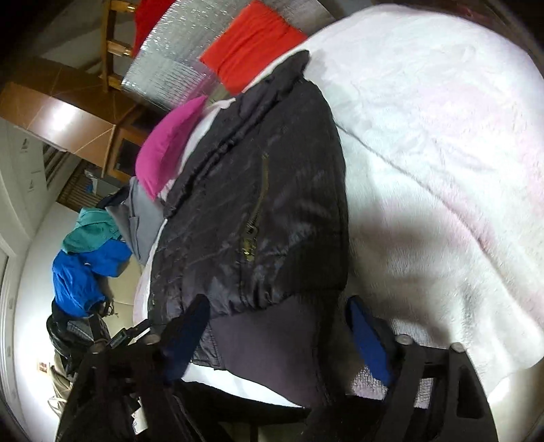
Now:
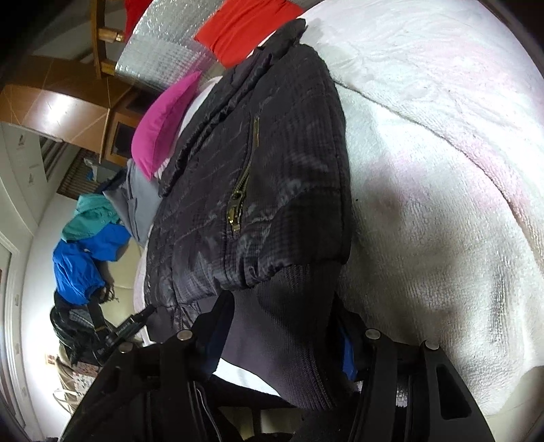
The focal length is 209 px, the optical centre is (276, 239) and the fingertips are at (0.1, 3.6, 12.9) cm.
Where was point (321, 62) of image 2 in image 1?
[325, 106]
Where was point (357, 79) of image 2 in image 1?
[357, 125]
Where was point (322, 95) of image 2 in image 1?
[326, 146]
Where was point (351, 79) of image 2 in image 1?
[352, 124]
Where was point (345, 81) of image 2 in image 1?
[347, 126]
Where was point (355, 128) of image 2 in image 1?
[353, 175]
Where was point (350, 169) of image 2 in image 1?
[348, 213]
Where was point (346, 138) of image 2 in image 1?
[346, 184]
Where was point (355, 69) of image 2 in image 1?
[356, 113]
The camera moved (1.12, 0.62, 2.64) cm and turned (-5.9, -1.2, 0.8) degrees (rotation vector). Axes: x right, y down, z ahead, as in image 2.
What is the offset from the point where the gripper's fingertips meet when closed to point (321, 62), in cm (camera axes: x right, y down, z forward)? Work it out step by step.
Same point in image 1: (325, 106)
Lens distortion: too large to triangulate
Depth ≈ 13.5 cm
Right of the camera ≈ 4.0 cm
Down from the camera ≈ -16.1 cm
Offset = (right, down, depth) − fingertips = (4.0, -16.1, 13.5) − (0.1, 3.6, 12.9) = (3.9, -19.7, 0.6) cm
Is that point where the fingertips would close? no
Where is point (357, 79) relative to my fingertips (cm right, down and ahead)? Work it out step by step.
Same point in image 1: (357, 125)
Lens distortion: too large to triangulate
Depth ≈ 11.3 cm
Right of the camera ≈ 6.0 cm
Down from the camera ≈ -12.0 cm
Offset = (right, down, depth) − fingertips = (6.0, -12.0, 11.3) − (0.1, 3.6, 12.9) = (5.9, -15.6, -1.6) cm
Is that point where the fingertips would close? no
